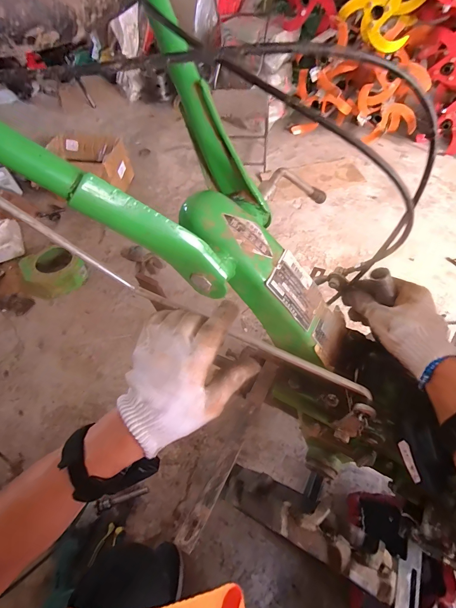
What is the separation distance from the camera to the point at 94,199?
0.810 feet

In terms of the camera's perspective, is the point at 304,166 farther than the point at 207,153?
Yes

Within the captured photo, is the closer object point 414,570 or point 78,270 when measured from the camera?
point 414,570

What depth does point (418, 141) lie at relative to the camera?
5.472ft

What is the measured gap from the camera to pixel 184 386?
0.303 metres

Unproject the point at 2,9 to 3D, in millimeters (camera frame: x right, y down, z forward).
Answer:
(-148, -194, 203)

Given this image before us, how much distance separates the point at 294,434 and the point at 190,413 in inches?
26.31

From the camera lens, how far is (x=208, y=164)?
1.164ft

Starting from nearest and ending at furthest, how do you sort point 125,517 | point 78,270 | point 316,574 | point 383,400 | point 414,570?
point 383,400 < point 414,570 < point 316,574 < point 125,517 < point 78,270

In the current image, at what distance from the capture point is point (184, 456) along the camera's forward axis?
881mm

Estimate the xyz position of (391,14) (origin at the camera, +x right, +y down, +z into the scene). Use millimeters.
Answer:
(634, -1122, 1201)

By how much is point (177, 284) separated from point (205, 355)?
880 millimetres

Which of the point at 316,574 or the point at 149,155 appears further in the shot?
the point at 149,155

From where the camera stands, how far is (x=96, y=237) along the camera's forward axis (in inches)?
49.48

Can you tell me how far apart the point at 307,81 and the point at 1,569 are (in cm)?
197.9

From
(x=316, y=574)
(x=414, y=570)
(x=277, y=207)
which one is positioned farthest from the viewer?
(x=277, y=207)

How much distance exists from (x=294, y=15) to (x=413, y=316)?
1649 millimetres

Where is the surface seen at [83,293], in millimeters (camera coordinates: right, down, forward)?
(-515, -38, 1103)

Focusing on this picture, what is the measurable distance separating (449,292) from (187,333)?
1208mm

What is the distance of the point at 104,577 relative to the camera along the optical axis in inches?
15.67

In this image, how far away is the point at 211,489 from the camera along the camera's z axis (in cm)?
47.1

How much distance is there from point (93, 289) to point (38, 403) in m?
0.407

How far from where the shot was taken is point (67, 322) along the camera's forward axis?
1055 millimetres
